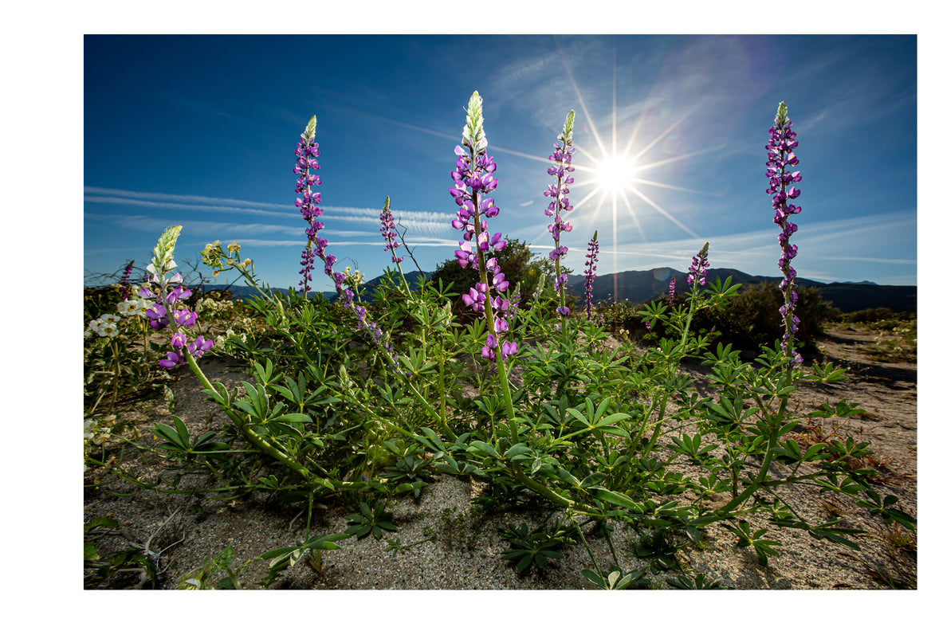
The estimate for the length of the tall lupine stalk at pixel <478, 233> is 22.0 centimeters.
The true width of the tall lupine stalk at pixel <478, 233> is 3.4 centimeters.
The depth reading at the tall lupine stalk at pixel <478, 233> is 30.2 centimeters.
